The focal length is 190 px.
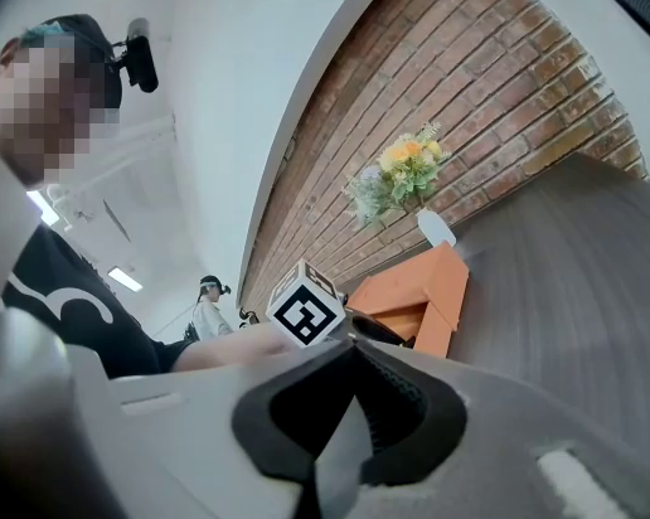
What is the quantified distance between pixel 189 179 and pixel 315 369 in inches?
89.56

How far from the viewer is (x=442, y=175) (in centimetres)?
46.7

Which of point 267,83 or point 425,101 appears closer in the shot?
point 425,101

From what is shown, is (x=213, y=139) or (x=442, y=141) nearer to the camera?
(x=442, y=141)

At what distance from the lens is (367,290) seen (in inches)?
17.45

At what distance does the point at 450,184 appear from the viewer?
46.5 cm

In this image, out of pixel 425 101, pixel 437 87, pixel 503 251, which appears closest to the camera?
pixel 503 251

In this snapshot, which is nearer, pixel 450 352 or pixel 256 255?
pixel 450 352

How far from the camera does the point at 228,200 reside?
49.11 inches

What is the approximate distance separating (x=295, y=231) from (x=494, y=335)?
42.12 inches

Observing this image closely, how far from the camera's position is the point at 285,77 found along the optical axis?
0.470m

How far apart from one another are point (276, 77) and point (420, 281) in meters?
0.752

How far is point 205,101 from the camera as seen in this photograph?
83.7 centimetres

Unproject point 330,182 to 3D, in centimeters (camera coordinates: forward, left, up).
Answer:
(76.5, -1.8, 32.3)

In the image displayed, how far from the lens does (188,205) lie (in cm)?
228.6

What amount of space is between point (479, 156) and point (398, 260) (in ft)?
1.473

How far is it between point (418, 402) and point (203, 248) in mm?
3622

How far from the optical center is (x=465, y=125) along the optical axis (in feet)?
1.146

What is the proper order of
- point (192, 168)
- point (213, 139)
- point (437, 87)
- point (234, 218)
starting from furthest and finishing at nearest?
point (192, 168), point (234, 218), point (213, 139), point (437, 87)

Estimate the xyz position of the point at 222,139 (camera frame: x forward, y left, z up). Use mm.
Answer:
(909, 589, 648)

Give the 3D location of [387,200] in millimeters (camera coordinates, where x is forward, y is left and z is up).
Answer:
(442, -152, 146)

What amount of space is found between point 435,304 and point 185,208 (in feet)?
10.658

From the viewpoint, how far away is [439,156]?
0.381 metres
